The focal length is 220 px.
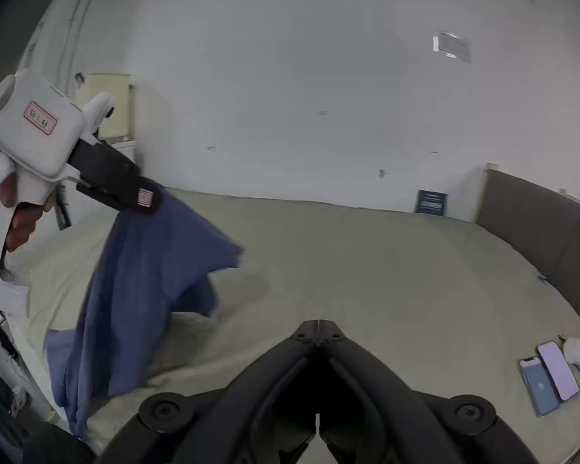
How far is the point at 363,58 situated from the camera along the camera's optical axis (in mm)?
833

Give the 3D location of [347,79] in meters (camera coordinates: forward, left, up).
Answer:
(0.900, -0.266, 0.764)

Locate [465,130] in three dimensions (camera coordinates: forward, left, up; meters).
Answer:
(0.830, -0.917, 0.546)

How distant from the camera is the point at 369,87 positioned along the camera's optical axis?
89.1cm

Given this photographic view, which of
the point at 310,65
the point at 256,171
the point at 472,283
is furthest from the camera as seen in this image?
the point at 256,171

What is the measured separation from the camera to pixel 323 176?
3.704 ft

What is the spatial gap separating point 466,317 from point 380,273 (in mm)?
253

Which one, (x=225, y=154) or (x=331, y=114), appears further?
(x=225, y=154)

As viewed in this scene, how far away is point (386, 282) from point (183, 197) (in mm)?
1120

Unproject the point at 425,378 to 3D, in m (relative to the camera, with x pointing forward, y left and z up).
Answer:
(0.266, -0.215, -0.250)

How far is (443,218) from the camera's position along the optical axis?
945 millimetres

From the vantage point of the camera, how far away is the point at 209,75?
103.7 centimetres

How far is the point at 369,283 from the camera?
0.511m

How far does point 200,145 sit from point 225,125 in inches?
8.34

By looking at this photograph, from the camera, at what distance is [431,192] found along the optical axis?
39.96 inches

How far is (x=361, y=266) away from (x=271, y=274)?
0.246 meters

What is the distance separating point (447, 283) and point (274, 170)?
98.8cm

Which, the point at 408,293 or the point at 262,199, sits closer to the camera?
the point at 408,293

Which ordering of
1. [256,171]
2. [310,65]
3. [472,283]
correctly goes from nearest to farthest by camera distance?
[472,283], [310,65], [256,171]

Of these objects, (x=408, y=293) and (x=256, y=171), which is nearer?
(x=408, y=293)

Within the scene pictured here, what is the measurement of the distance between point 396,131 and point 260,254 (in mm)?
896

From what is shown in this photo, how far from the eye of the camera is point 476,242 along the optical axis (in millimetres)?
667

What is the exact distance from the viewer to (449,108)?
815mm
